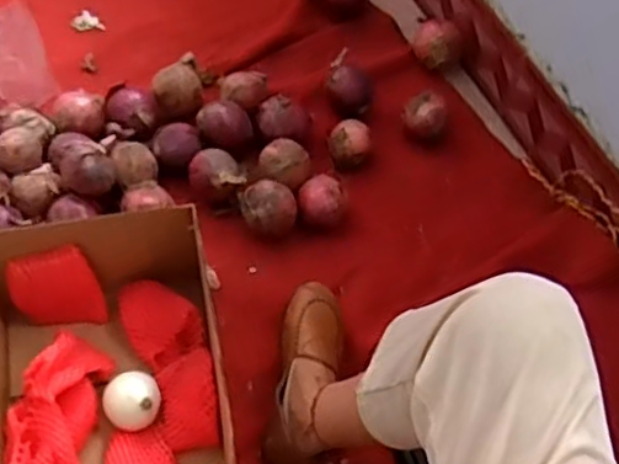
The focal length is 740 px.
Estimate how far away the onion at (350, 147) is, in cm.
106.1
